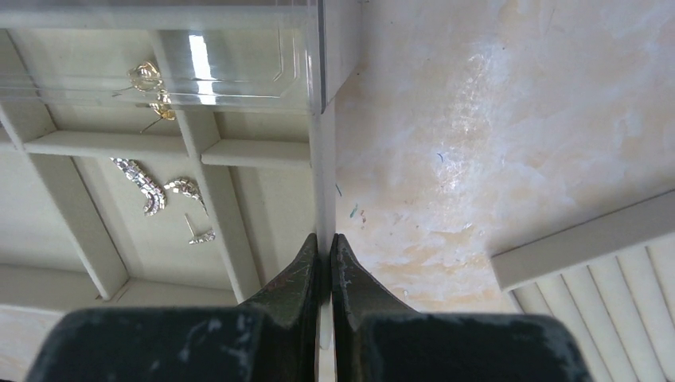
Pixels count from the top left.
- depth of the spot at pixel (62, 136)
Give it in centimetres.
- 13.5 cm
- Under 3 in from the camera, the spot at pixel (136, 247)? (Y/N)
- N
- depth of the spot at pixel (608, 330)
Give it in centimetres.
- 22.3 cm
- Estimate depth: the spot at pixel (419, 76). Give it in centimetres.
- 18.1 cm
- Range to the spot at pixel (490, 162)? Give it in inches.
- 7.8 in
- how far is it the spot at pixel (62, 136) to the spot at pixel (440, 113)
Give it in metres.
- 0.175 m
